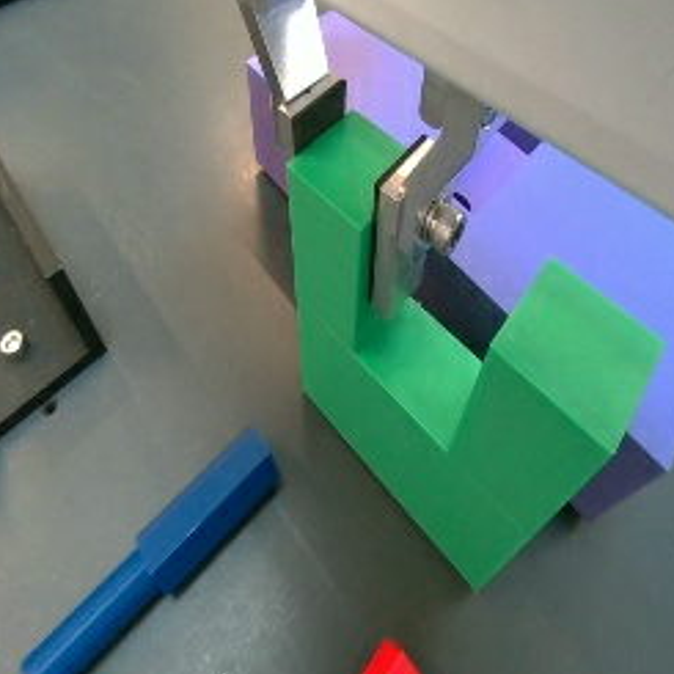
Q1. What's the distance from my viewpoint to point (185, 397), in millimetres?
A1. 203mm

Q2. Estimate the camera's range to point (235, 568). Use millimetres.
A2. 173mm

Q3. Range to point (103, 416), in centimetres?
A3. 19.6cm

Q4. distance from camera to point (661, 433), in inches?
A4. 5.9in

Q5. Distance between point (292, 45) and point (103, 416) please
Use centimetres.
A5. 15.0cm

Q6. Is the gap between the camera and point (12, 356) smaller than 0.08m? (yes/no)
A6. no

